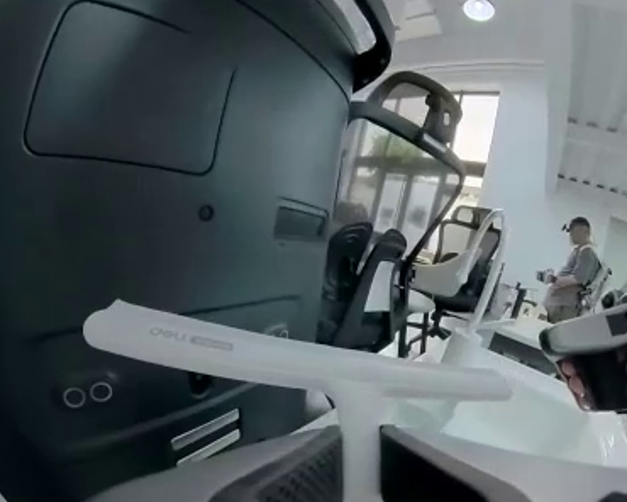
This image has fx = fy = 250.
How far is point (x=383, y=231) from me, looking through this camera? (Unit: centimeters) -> 76.4
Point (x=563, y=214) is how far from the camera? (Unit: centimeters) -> 295.6
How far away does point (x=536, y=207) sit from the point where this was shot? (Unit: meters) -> 3.249
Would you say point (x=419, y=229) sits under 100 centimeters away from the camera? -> yes
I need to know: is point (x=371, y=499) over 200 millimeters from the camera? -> no
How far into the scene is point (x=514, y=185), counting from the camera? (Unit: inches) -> 137.9
